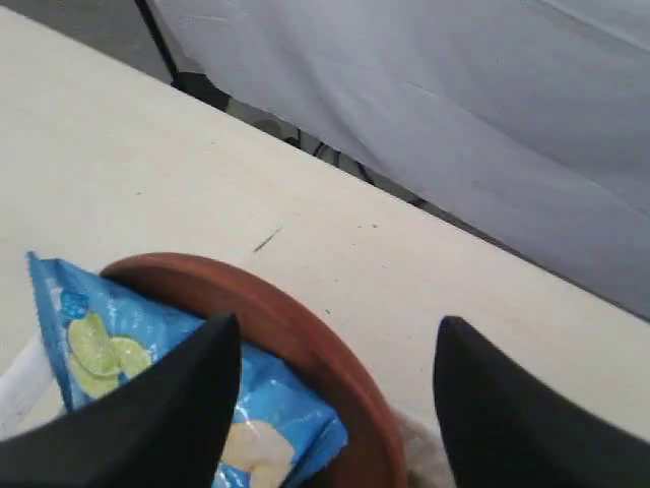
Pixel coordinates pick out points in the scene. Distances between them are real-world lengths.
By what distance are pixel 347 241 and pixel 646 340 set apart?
171mm

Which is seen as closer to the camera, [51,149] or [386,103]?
[51,149]

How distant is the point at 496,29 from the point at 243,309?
500 mm

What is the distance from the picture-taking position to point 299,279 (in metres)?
0.30

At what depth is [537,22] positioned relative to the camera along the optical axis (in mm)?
517

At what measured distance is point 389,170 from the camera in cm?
88.6

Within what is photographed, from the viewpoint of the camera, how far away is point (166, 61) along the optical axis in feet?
3.74

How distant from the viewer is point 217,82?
988 mm

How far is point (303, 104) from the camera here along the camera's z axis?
0.87 meters

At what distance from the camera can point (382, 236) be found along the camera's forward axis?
312 mm

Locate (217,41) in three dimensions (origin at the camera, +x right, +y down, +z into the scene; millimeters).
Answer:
(-184, -317, 872)

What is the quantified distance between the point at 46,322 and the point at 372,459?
0.13 meters

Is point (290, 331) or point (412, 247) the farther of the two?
point (412, 247)

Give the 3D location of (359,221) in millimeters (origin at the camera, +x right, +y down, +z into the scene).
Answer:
(22, -2, 318)

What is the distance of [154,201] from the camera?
337 mm

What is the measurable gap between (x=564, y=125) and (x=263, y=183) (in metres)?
0.43

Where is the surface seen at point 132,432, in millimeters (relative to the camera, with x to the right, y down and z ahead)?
(-25, 27, 66)

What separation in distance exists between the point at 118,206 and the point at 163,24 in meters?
0.83

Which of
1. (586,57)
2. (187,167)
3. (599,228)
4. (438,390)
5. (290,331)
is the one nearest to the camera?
(438,390)

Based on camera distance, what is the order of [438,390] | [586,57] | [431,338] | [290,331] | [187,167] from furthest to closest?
[586,57] → [187,167] → [431,338] → [290,331] → [438,390]

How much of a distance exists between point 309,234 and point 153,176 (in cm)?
11.9

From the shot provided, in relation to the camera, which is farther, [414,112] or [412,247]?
[414,112]

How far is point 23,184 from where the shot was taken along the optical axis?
1.156ft
